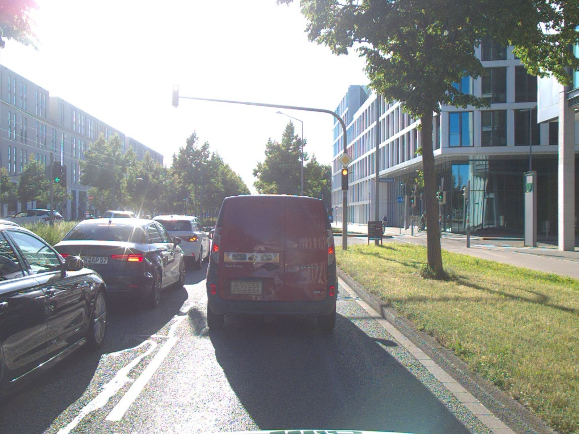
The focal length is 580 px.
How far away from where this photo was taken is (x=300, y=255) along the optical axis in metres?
7.48

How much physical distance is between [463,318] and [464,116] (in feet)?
146

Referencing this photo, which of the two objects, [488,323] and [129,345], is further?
[488,323]

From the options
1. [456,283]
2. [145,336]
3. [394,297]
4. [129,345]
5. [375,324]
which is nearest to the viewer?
[129,345]

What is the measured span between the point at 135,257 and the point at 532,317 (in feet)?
19.3

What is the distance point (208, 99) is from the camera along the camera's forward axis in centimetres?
2343

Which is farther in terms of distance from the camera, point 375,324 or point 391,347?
point 375,324

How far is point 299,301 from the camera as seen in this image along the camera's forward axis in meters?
7.45

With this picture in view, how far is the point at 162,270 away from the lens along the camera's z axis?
9.97 m

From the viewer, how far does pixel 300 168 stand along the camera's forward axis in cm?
6608

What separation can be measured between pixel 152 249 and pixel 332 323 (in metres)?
3.27

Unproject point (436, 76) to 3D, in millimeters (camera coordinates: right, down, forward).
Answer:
(3342, -3026, 13244)

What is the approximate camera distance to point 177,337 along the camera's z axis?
7.26 meters

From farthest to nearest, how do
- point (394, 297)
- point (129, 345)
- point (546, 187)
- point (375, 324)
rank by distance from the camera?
point (546, 187) → point (394, 297) → point (375, 324) → point (129, 345)

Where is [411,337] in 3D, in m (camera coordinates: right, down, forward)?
(1.58, 1.49, 7.58)

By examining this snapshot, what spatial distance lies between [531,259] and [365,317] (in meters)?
16.2

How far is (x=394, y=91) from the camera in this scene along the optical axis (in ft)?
46.8

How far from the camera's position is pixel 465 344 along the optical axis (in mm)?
6435

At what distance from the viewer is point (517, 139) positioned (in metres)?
48.9

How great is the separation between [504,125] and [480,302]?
43074mm

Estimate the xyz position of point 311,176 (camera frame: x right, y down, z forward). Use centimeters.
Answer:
(254, -459, 6916)

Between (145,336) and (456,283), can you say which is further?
(456,283)

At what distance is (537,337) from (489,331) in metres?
0.54
